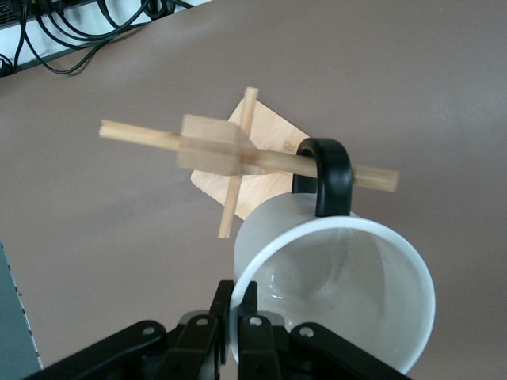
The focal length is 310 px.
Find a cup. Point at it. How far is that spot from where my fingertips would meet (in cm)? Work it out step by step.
Where the fingertips would meet: at (236, 309), depth ~ 16.4 cm
Cup: at (328, 267), depth ~ 21.9 cm
Ahead = object depth - fingertip depth = 21.9 - 16.4 = 5.5 cm
Right of the fingertips ~ 6.2 cm
Down from the fingertips ~ -1.0 cm
Total distance = sqrt(ahead**2 + right**2 + down**2) = sqrt(5.5**2 + 6.2**2 + (-1.0)**2) = 8.3 cm
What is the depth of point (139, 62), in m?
0.48
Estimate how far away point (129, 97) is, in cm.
48.7
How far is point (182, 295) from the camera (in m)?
0.50
